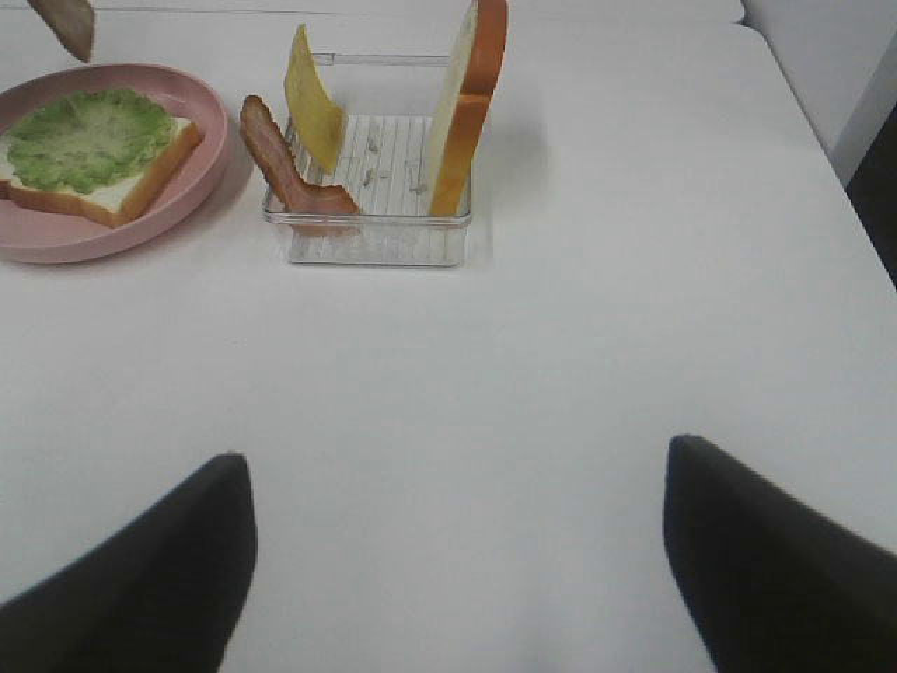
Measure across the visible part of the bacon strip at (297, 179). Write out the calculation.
True span ≈ 7.9 cm
Edges: (239, 118), (329, 213)
Apparent span = √((329 − 239)² + (213 − 118)²) = 131 px
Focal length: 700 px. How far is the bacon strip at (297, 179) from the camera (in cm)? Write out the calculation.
Distance = focal length × true span / apparent span = 700 × 7.9 / 131 = 42.2 cm
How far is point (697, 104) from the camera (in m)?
0.594
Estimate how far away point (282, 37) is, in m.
0.657
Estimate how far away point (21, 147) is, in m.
0.504
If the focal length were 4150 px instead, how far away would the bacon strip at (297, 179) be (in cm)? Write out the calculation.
Distance = focal length × true span / apparent span = 4150 × 7.9 / 131 = 250.3 cm
